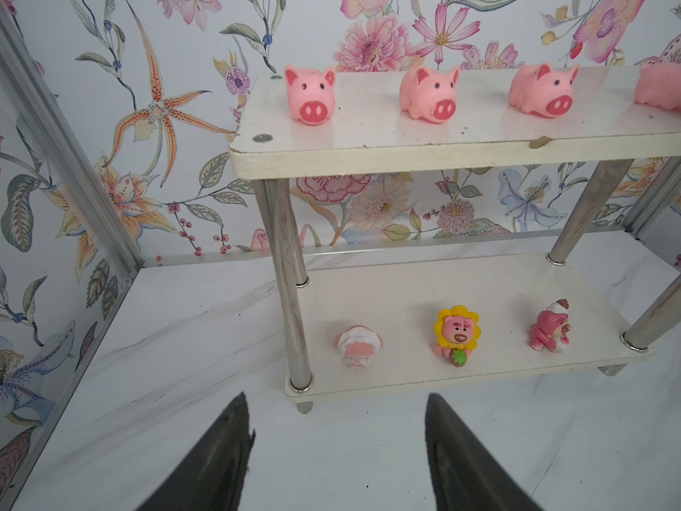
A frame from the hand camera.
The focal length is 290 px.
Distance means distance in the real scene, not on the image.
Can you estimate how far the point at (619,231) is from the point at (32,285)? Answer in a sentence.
The distance separating the point at (32,285) and the point at (619,231) is roughly 115.0 cm.

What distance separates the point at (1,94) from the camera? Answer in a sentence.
Measured from the camera, the point at (1,94) is 37.9 cm away.

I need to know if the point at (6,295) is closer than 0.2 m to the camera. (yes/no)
No.

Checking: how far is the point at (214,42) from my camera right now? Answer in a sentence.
Measured from the camera, the point at (214,42) is 41.3 cm away.

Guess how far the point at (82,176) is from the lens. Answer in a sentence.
The range from the camera to the point at (82,176) is 48.0 cm.

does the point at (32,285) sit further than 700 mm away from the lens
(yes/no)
No.

